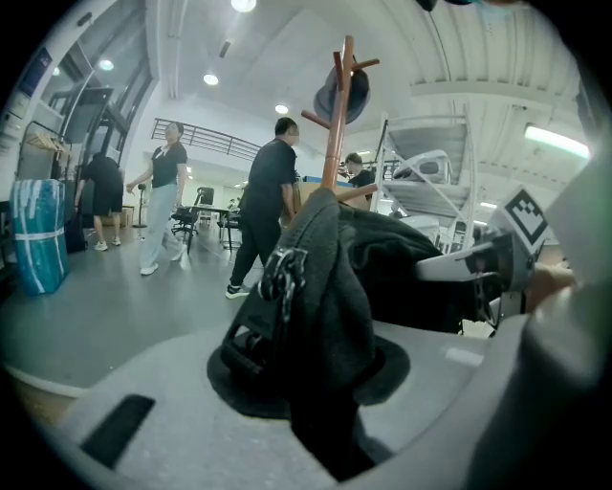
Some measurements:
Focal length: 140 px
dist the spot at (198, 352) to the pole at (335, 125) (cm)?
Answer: Close to 118.0cm.
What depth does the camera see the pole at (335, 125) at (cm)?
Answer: Depth: 25.8cm.
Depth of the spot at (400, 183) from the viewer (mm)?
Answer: 785mm.
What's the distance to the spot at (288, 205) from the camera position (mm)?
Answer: The camera is 1075mm from the spot at (288, 205).
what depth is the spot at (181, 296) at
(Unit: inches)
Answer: Close to 39.8in.
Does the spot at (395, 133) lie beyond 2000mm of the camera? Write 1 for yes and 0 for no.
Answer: 0
